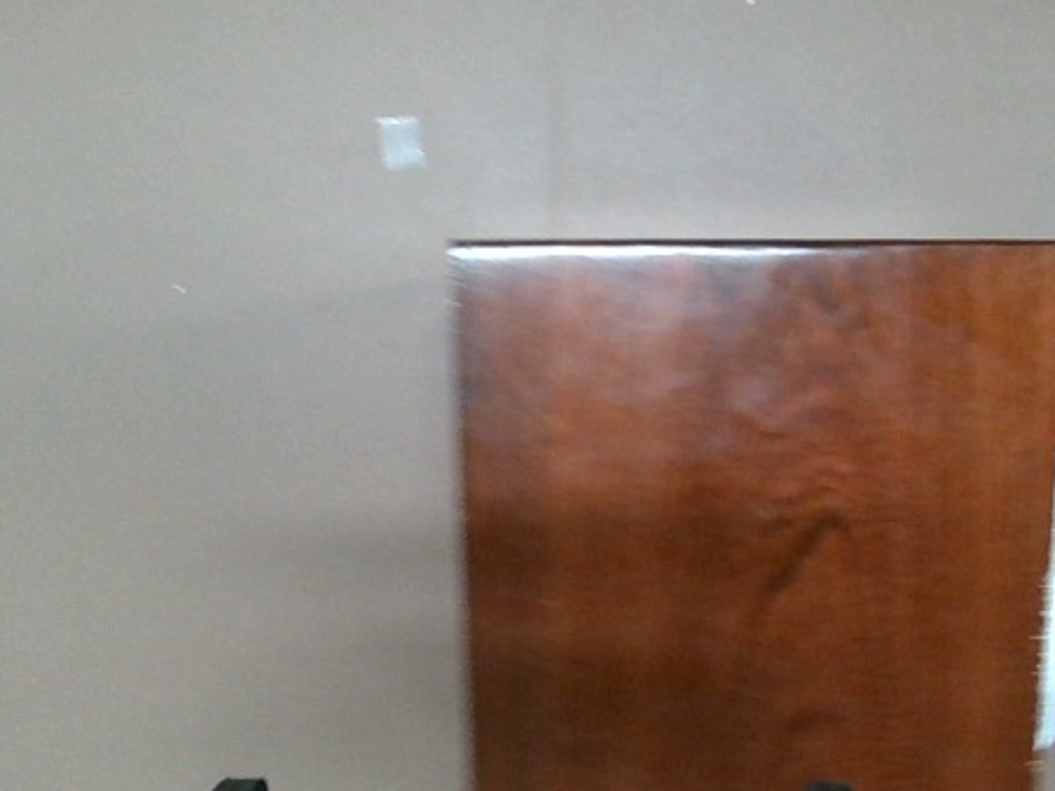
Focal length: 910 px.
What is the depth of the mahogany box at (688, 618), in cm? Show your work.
Real size ≈ 24.9 cm
Edge pixels: (466, 618), (1042, 618)
Size in the image = 1042 - 466 = 576 px
Depth = focal length * real size / size in the image = 910 * 24.9 / 576 = 39.3 cm
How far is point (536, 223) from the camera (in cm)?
56.5
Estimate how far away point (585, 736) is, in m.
0.397
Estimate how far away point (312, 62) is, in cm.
54.7
